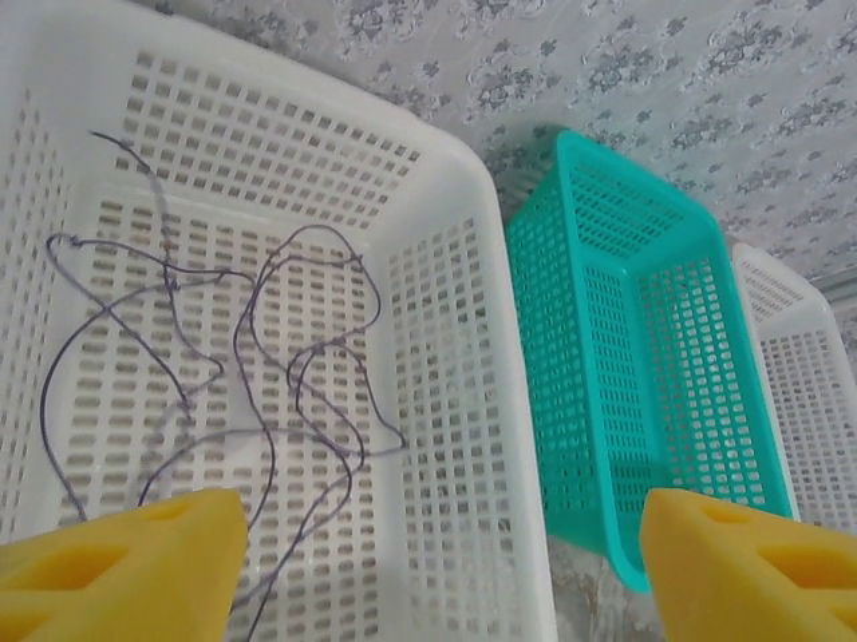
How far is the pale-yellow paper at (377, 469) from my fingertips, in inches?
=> The camera can't see the pale-yellow paper from here.
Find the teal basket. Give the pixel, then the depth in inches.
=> (589, 335), 14 inches
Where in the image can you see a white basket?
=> (455, 335)
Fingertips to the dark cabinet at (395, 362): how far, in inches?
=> I can't spot any dark cabinet.
